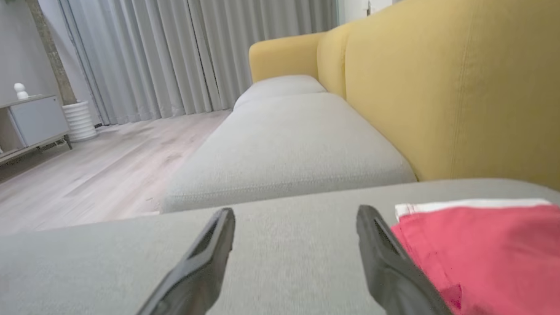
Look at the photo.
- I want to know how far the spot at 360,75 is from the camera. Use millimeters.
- about 1212 millimeters
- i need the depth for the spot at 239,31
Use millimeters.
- about 3451 millimeters
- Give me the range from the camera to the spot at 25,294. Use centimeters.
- about 30.3 centimeters
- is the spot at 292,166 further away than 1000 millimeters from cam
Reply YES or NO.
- NO
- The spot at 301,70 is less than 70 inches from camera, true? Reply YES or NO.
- NO
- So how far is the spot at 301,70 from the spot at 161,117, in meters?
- about 1.896 meters
